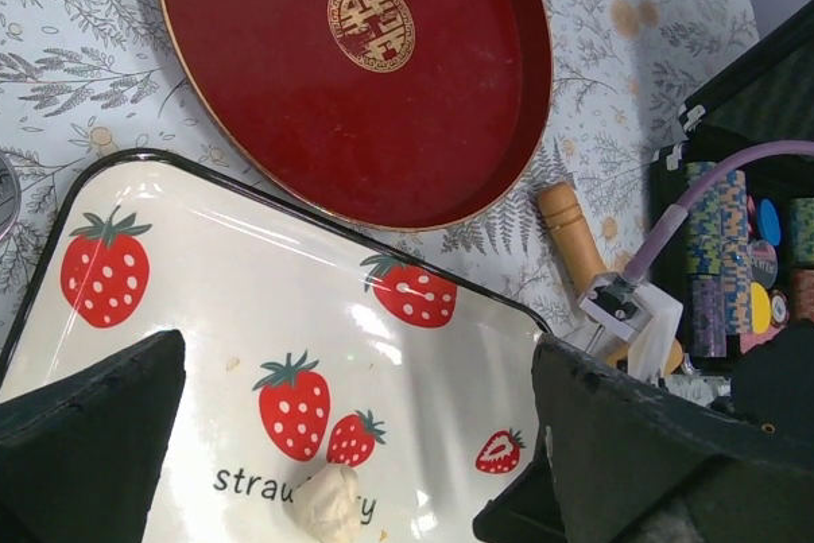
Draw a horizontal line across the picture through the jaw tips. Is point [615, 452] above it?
No
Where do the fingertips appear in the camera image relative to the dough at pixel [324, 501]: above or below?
Above
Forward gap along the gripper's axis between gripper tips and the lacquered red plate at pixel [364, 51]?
11.5 in
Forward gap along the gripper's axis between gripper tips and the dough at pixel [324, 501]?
1.1 in
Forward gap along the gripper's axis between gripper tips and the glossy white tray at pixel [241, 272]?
5.5 in
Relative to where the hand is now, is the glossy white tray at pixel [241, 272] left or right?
Left
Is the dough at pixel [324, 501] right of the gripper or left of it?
Left
